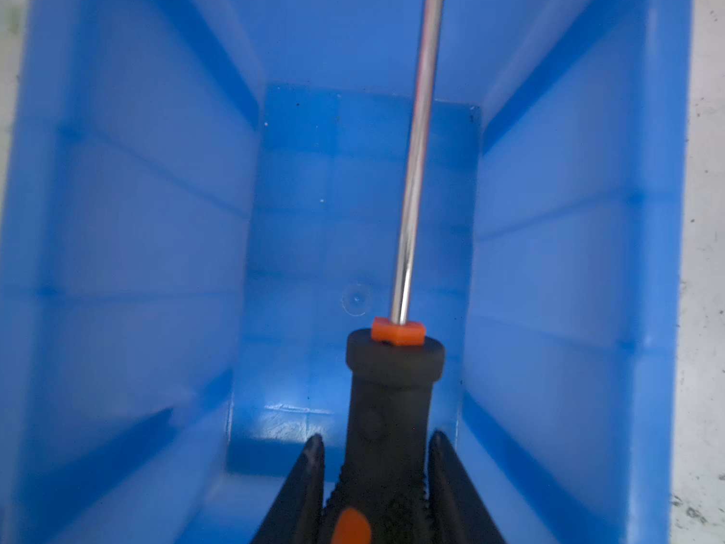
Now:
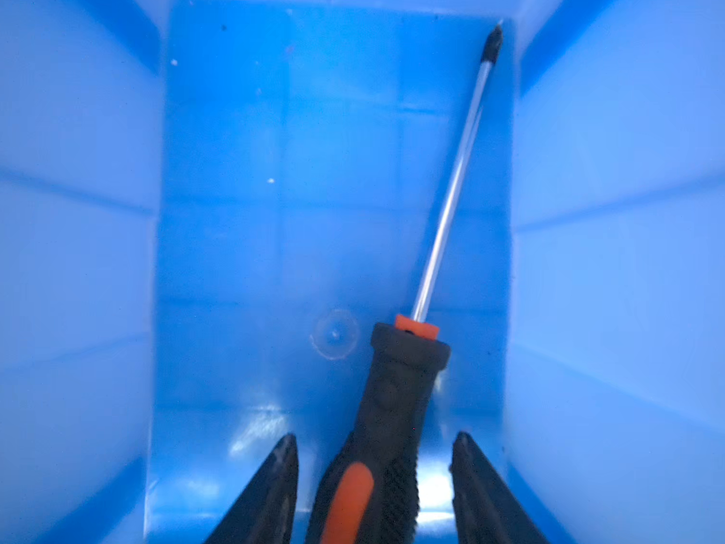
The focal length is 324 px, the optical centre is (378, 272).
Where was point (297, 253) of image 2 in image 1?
[336, 247]
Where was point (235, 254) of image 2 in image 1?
[297, 246]
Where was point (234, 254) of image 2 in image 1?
[297, 246]
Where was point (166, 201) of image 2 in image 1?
[256, 211]
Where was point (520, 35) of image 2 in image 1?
[485, 116]
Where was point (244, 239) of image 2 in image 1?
[303, 237]
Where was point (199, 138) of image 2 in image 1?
[279, 172]
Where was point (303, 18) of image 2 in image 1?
[347, 100]
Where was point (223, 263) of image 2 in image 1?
[289, 251]
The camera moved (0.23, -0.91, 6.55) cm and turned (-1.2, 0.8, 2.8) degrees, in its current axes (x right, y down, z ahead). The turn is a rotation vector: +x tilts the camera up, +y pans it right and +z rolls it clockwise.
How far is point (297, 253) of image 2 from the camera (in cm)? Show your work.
Match in image 1: (336, 247)
Lens distortion: small
Corrected for the turn = (336, 247) rotated by (1.2, -0.8, -2.8) degrees = (330, 242)
Shift in x = 330 − 297 = 33 px
Pixels from centre = 330 − 378 = -48 px
Depth = (focal length × move right − pixels from centre × move ahead) / shift = (324 × 0.23 − (-48) × 6.55) / 33 = (74.52 − (-314.4)) / 33 = 388.92 / 33 = 11.8 cm
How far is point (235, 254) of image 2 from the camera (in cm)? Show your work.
Match in image 1: (297, 246)
Lens distortion: small
Corrected for the turn = (297, 246) rotated by (1.2, -0.8, -2.8) degrees = (291, 243)
Shift in x = 291 − 235 = 56 px
Pixels from centre = 291 − 378 = -87 px
Depth = (focal length × move right − pixels from centre × move ahead) / shift = (324 × 0.23 − (-87) × 6.55) / 56 = (74.52 − (-569.85)) / 56 = 644.37 / 56 = 11.5 cm
